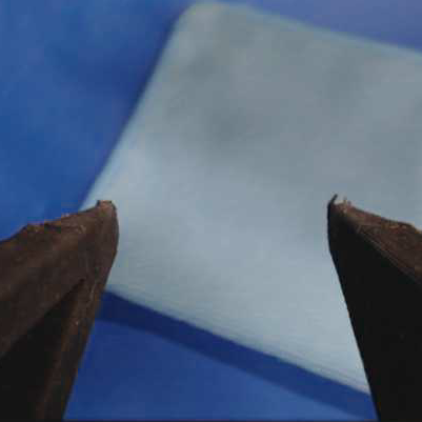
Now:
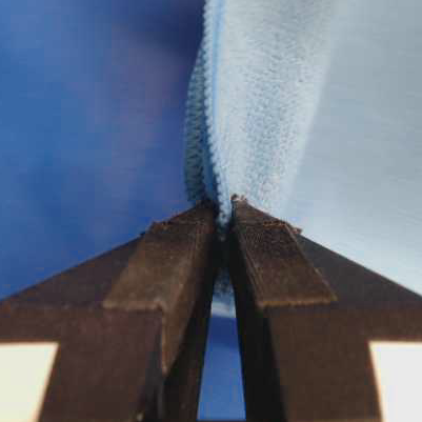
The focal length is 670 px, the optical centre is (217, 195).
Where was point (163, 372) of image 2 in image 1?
on the gripper
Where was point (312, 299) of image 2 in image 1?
on the gripper
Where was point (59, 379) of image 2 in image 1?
on the gripper
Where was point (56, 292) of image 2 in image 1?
on the gripper
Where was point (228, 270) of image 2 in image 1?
on the gripper
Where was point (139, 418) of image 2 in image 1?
on the gripper
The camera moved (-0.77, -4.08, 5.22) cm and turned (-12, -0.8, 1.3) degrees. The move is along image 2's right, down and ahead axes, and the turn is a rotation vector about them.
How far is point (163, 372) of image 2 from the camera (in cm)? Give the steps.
In image 1: it moves with the camera, so can't triangulate
Depth by eye ≈ 9.6 cm
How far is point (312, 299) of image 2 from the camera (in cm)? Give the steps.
In image 1: it moves with the camera, so can't triangulate
Depth by eye ≈ 9.7 cm
